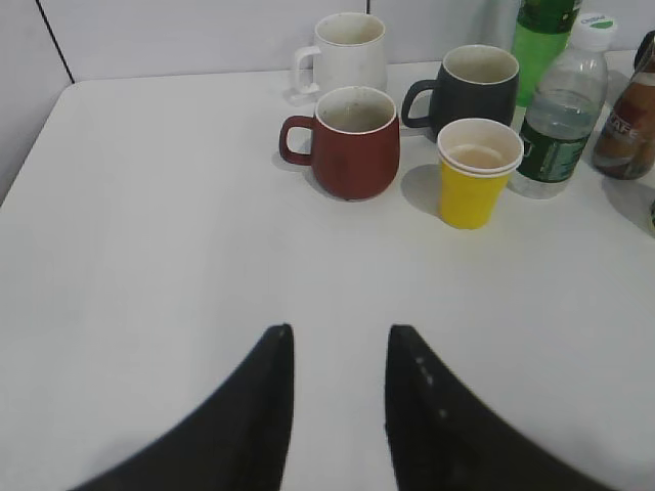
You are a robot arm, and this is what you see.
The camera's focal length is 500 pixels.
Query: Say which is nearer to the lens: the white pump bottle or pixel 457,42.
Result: I don't see a white pump bottle.
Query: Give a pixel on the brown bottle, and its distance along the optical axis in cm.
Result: 626,129, 48.4 cm
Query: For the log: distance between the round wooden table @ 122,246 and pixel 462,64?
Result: This image doesn't seem to have a round wooden table in it.
